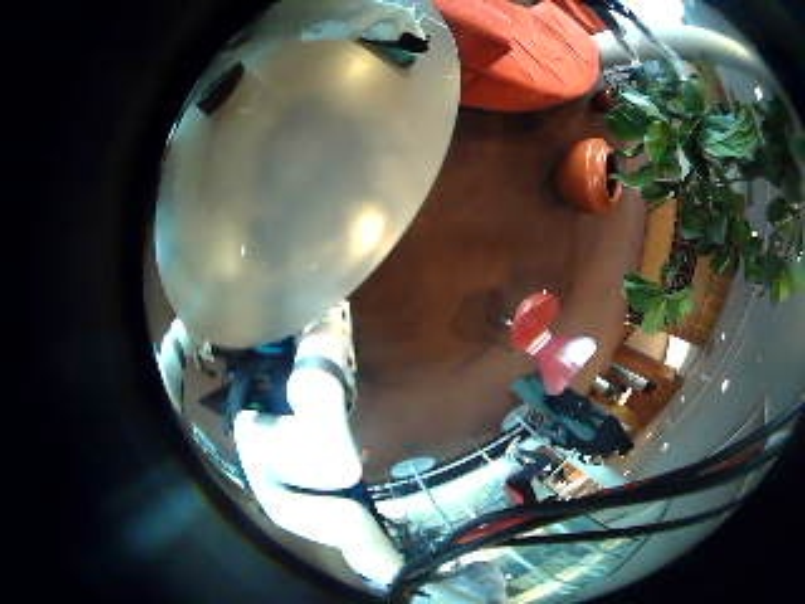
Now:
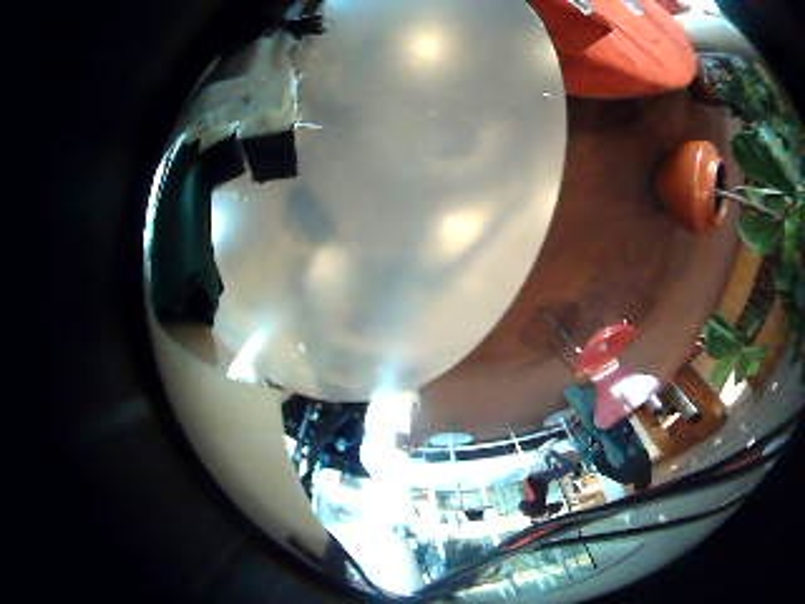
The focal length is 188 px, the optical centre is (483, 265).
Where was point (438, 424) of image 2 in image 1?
[393, 448]
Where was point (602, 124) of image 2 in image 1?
[504, 133]
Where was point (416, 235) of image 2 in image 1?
[367, 138]
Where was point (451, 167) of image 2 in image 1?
[393, 106]
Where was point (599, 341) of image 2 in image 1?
[526, 312]
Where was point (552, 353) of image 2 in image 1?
[489, 343]
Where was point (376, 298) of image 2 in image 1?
[329, 181]
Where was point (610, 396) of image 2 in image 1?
[553, 365]
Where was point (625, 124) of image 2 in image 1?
[524, 133]
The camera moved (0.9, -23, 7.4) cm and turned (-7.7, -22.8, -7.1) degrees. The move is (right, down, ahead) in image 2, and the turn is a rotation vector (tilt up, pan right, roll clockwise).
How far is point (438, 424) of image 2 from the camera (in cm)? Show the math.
In image 1: (393, 448)
Lens distortion: too large to triangulate
Estimated depth: about 179.7 cm
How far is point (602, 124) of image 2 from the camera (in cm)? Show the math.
In image 1: (504, 133)
Lens distortion: too large to triangulate
Estimated depth: about 82.5 cm
